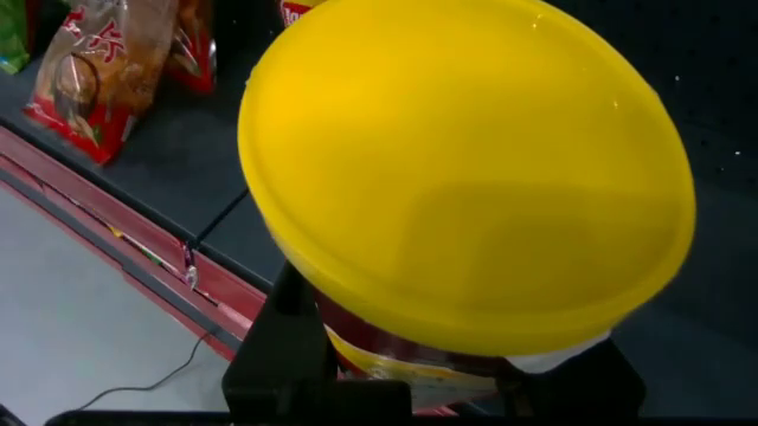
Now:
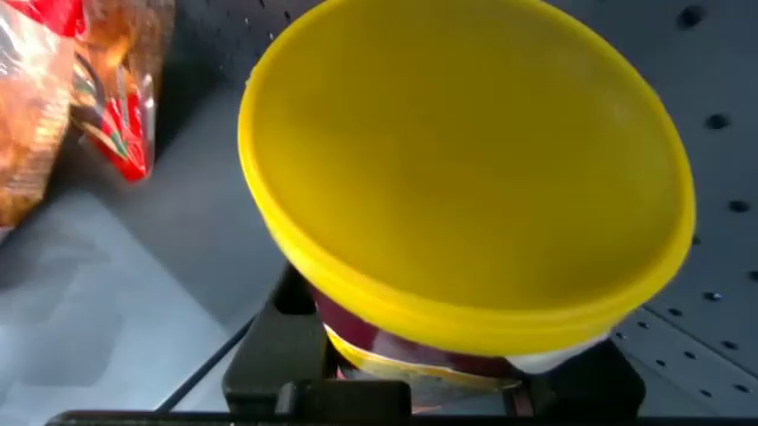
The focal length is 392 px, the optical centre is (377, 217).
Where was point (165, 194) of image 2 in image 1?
[226, 95]
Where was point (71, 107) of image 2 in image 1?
[170, 41]
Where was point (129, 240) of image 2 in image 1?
[212, 118]
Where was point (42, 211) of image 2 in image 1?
[152, 114]
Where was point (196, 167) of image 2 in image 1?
[241, 81]
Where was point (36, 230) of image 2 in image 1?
[153, 122]
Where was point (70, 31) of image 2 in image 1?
out of view
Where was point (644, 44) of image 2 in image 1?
out of view
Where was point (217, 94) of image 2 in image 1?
[243, 45]
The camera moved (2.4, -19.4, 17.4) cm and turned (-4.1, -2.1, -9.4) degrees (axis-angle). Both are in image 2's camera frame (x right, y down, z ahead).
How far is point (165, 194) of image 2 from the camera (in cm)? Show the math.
Match in image 1: (226, 95)
Lens distortion: small
With the camera's turn undone = (226, 95) rotated by (4.1, 2.1, 9.4) degrees = (263, 43)
Disparity in y = 43 - 194 = -151 px
Pixels from centre = 43 - 217 = -174 px
Depth = (focal length × move down - pixels from centre × move ahead) / disparity = (392 × (-19.4) - (-174) × 17.4) / (-151) = (-7604.8 - (-3027.6)) / (-151) = -4577.2 / (-151) = 30.3 cm
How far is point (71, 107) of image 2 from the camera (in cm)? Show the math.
Match in image 1: (170, 41)
Lens distortion: small
With the camera's turn undone = (170, 41) rotated by (4.1, 2.1, 9.4) degrees = (215, -22)
Disparity in x = 215 - 71 = 144 px
Pixels from centre = 215 - 377 = -162 px
Depth = (focal length × move right - pixels from centre × move ahead) / disparity = (392 × 2.4 - (-162) × 17.4) / 144 = (940.8 - (-2818.8)) / 144 = 3759.6 / 144 = 26.1 cm
